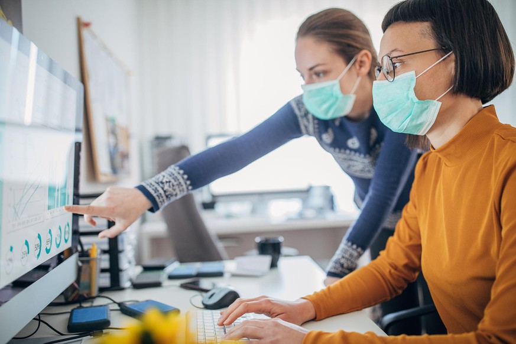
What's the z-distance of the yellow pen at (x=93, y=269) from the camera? 1062 millimeters
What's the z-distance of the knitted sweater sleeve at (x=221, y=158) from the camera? 1165 millimeters
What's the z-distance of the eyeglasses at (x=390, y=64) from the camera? 947 millimeters
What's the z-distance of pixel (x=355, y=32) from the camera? 1229 millimeters
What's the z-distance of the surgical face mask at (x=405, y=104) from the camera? 947 millimeters
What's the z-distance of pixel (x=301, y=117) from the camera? 1278 millimeters
